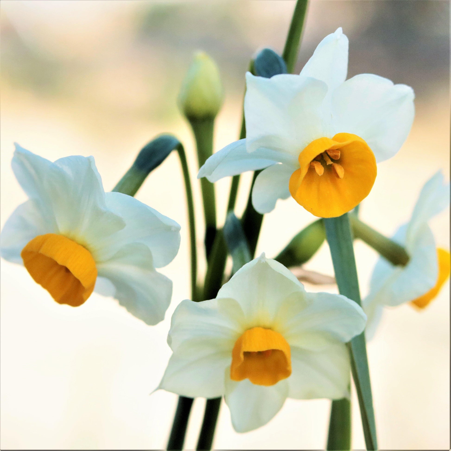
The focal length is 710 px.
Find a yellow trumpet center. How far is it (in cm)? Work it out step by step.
Position in the image: (333, 175)
Endpoints: (300, 204), (367, 144)
Size in the image = sqrt((367 - 300)^2 + (204 - 144)^2) = 90 px
Actual size: about 1.4 cm
Depth = focal length * actual size / size in the image = 710 * 1.4 / 90 = 11.0 cm
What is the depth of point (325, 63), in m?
0.112
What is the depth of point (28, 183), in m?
0.121
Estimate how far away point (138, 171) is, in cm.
12.9
